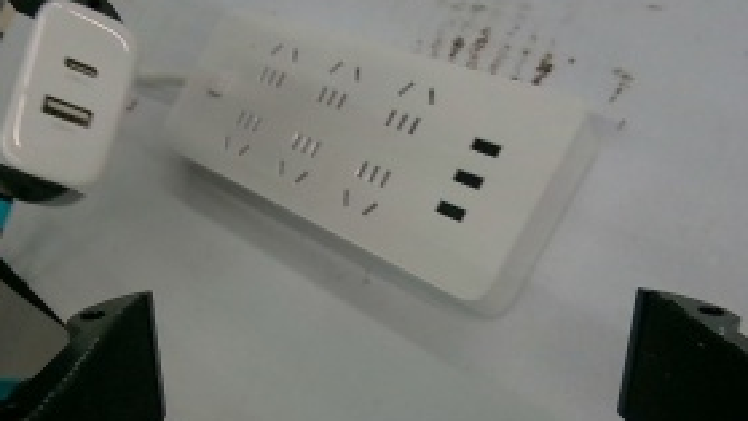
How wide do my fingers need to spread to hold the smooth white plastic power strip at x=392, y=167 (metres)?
0.084 metres
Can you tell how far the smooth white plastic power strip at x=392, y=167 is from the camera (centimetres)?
24.4 centimetres
